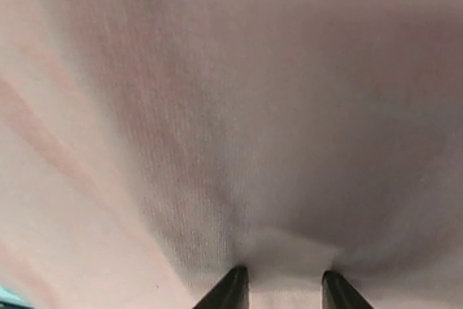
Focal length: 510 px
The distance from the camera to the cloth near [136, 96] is 10.5 centimetres.
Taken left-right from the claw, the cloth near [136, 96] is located 3.0 centimetres left.
